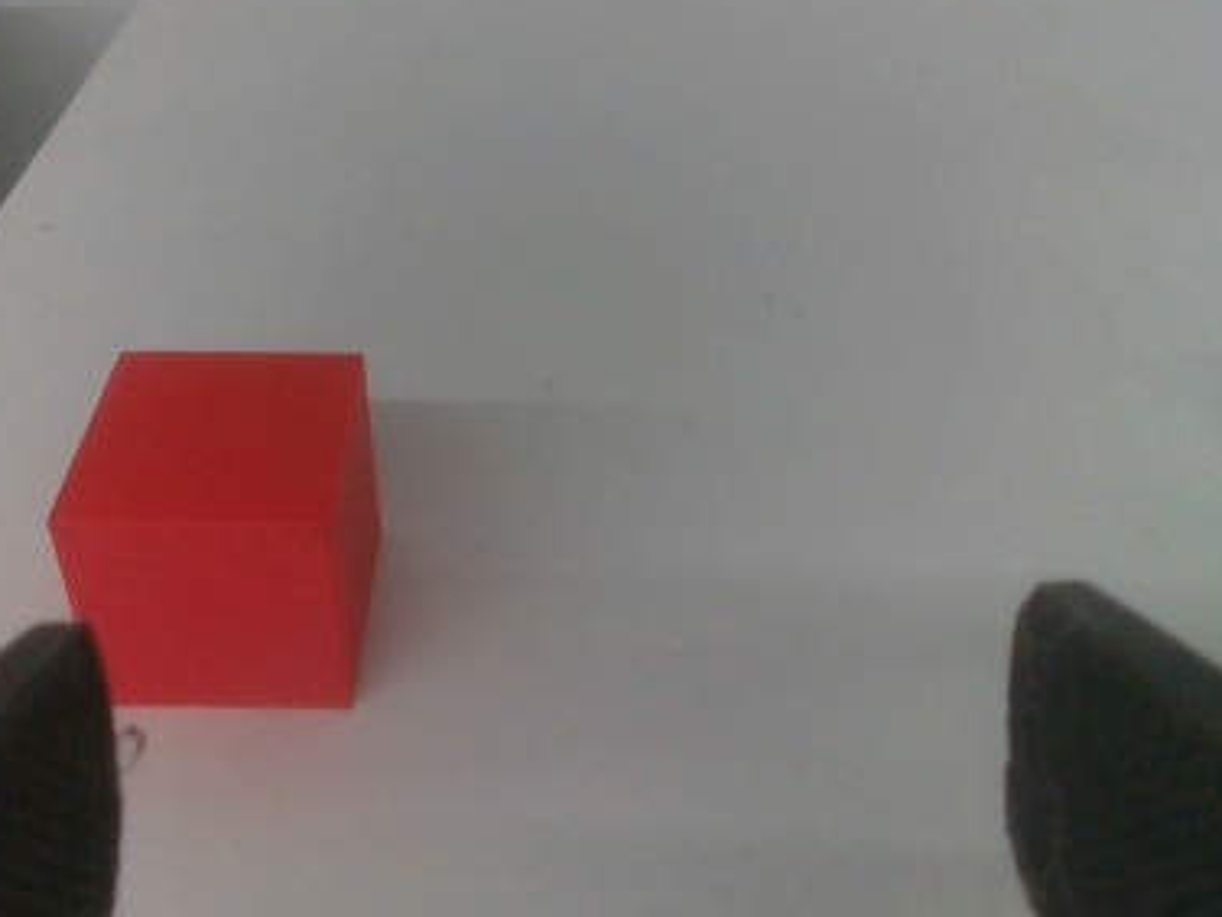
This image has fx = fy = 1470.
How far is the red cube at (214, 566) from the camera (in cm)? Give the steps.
Real span: about 7.1 cm
Edge pixels: (214, 352), (214, 707)
Span in pixels = 707 - 352 = 355 px
Distance = focal length * real span / span in pixels = 1470 * 7.1 / 355 = 29.4 cm
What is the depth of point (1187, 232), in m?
0.426
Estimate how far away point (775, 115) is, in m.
0.496
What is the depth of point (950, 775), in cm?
27.9
